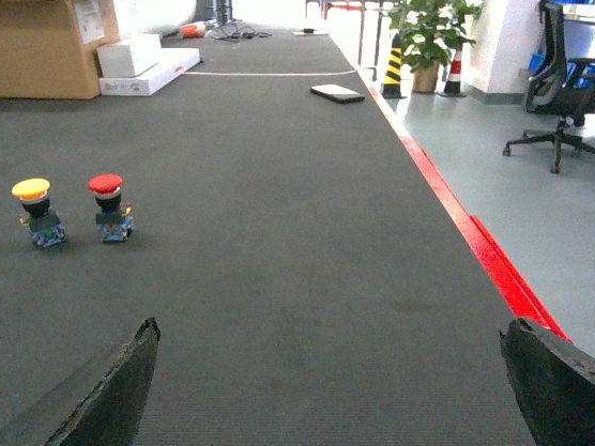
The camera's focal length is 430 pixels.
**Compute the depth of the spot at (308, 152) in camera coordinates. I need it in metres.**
0.827

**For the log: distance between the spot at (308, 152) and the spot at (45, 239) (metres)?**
0.479

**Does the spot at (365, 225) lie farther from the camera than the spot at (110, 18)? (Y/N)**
N

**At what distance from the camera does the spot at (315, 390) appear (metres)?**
0.344

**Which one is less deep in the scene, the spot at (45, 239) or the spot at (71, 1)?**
spot at (45, 239)

